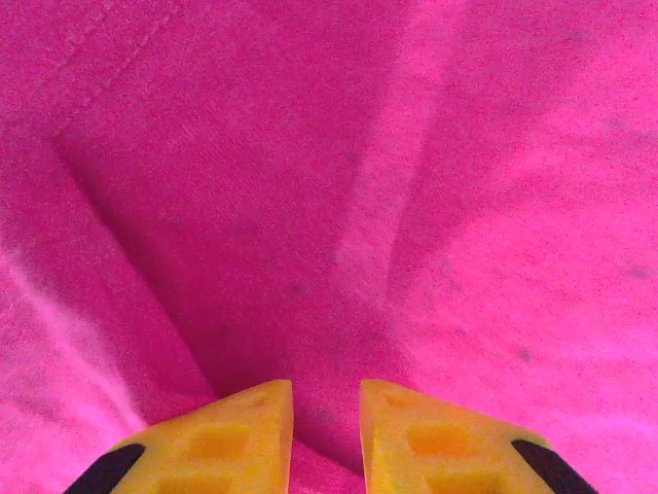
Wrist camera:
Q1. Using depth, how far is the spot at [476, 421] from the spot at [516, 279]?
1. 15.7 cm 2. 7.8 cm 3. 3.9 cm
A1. 3

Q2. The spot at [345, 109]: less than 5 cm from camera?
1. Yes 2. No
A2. 2

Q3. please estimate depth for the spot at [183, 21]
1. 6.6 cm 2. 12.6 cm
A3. 1

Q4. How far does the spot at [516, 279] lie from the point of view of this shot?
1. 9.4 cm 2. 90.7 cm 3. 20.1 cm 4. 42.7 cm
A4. 1

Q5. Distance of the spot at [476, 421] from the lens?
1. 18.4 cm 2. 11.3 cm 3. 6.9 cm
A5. 3

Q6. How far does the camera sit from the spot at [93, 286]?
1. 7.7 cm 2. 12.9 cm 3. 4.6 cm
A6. 1

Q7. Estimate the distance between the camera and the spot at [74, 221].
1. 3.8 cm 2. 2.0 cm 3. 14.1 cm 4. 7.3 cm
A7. 4

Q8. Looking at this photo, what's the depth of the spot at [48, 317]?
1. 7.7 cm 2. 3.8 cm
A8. 1

